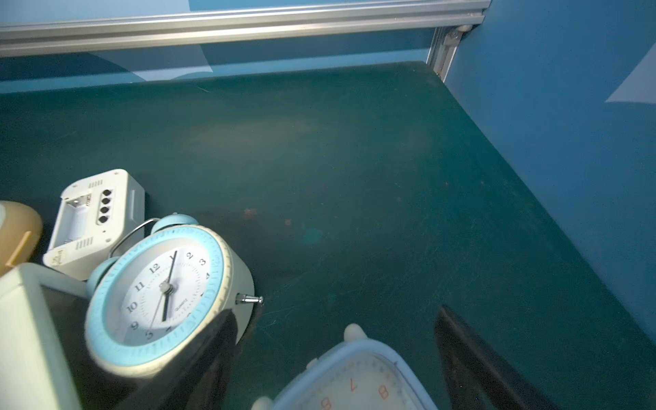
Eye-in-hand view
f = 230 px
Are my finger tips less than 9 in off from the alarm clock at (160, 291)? Yep
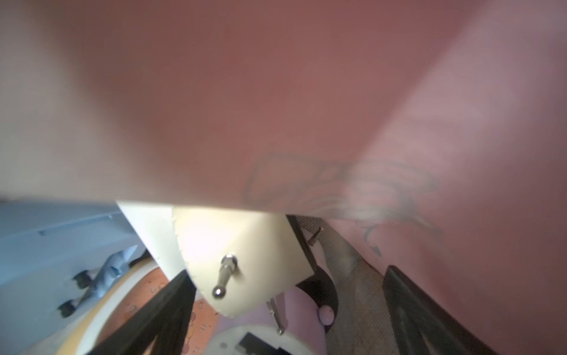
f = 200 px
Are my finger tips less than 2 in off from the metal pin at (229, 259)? Yep
